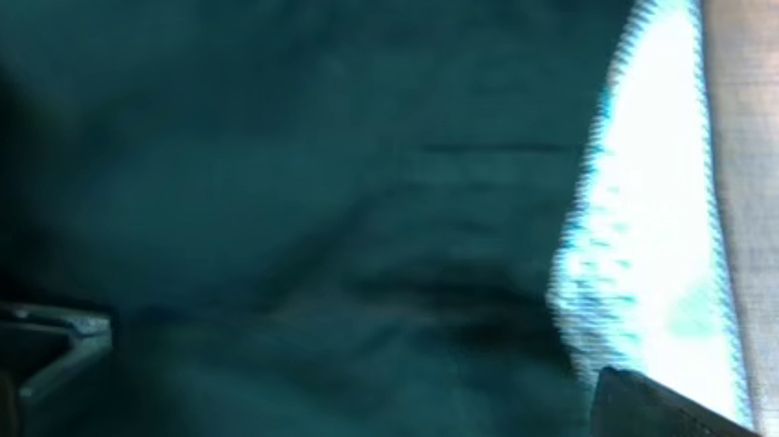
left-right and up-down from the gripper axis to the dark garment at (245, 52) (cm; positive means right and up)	(-3, +2)
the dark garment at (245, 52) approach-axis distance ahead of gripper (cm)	14
